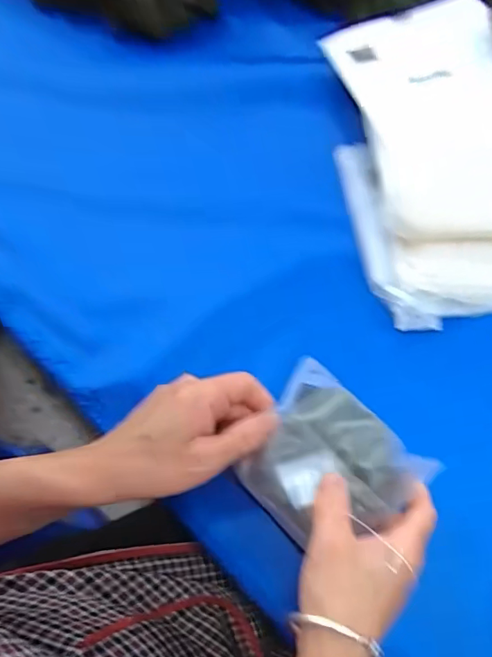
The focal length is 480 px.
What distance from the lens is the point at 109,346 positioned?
1.352ft

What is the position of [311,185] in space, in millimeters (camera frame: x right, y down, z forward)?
(65, -108, 470)

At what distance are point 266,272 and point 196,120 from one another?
0.152m

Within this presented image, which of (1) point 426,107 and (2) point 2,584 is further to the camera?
(1) point 426,107

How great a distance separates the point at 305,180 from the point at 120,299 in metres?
0.183

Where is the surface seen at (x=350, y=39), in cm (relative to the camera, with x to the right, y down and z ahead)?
(10.5, -22.9, 51.2)

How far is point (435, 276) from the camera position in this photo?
1.270 feet

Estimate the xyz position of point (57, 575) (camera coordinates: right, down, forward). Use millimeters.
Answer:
(-157, 214, 414)

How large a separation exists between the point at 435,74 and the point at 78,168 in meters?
0.311

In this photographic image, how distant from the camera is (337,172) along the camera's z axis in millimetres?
481

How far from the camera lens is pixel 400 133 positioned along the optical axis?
469 millimetres

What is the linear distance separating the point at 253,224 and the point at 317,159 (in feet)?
0.267

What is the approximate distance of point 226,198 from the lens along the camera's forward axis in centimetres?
47.9

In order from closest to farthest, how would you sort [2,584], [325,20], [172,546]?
[2,584], [172,546], [325,20]

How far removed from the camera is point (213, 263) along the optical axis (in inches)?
17.79

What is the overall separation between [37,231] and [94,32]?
21.5cm

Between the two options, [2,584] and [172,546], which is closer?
[2,584]

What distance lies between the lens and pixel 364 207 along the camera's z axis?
17.52 inches

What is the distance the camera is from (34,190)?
51.5 cm

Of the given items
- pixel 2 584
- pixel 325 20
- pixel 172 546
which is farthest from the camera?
pixel 325 20

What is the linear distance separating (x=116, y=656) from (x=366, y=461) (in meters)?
0.238

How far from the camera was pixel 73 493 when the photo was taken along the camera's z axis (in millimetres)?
300
